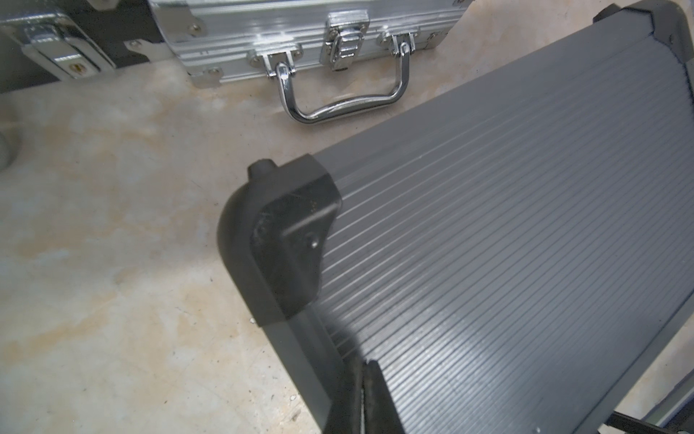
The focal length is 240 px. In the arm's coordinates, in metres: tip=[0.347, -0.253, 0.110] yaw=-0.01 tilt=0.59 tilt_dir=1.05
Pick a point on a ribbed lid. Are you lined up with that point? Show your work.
Ribbed lid: pixel (507, 225)
Going straight down, the gripper lands at: (350, 359)
Error right in the picture ≈ 0.082 m
Error up in the picture ≈ 0.049 m
Picture right, in the arm's axes = (cos(yaw), sin(yaw)) = (cos(-0.01), sin(-0.01)) = (1.000, -0.010)
Picture up, in the arm's axes = (-sin(yaw), cos(yaw)) = (0.010, 1.000)
Move = error right * picture right + error up * picture up = 0.082 * (1.000, -0.010) + 0.049 * (0.010, 1.000) = (0.082, 0.048) m
Target = tip + move = (0.347, -0.253) + (0.082, 0.048) = (0.429, -0.205) m
Distance to move = sqrt(0.082^2 + 0.048^2) = 0.095 m
Lined up (within 0.02 m)? 0.095 >= 0.02, so no
